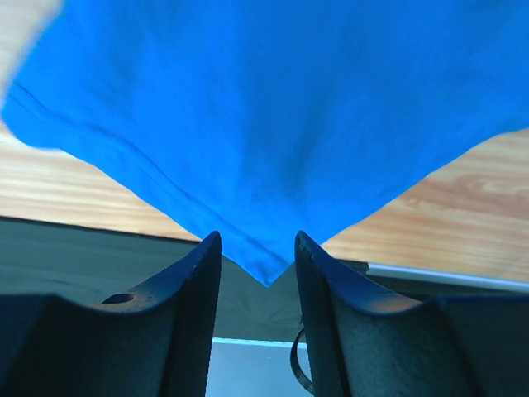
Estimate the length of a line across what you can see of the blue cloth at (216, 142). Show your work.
True span ~ 20.2 cm
Endpoints: (26, 142), (479, 142)
Span in the image = 479 - 26 = 453 px
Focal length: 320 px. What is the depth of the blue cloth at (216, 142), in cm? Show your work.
Depth = focal length * true span / span in the image = 320 * 20.2 / 453 = 14.3 cm
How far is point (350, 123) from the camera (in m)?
0.135
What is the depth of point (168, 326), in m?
0.062
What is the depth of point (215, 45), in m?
0.111
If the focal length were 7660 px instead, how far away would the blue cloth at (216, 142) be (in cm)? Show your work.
Depth = focal length * true span / span in the image = 7660 * 20.2 / 453 = 341.6 cm
